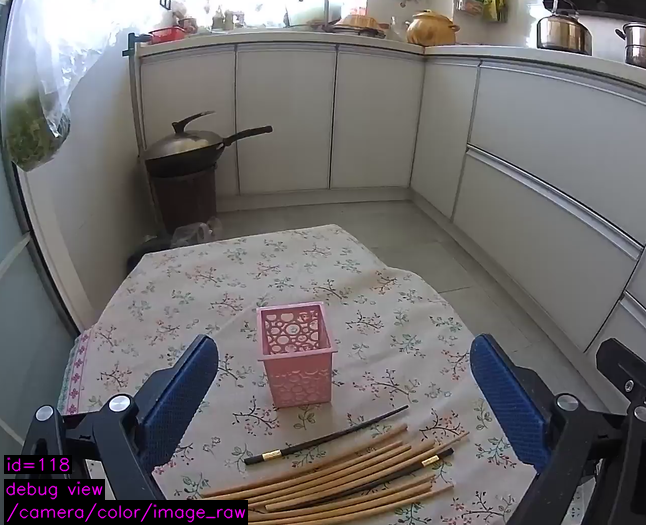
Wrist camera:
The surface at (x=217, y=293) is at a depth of 500mm.
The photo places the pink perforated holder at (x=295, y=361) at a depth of 292mm.
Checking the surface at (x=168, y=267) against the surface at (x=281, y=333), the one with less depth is the surface at (x=281, y=333).
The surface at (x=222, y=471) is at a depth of 267mm.
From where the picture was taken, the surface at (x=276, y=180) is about 1325mm away.
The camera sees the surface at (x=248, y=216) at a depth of 1337mm.
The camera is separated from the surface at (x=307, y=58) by 1045mm.
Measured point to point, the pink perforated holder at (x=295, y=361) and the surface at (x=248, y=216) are 1126mm apart.
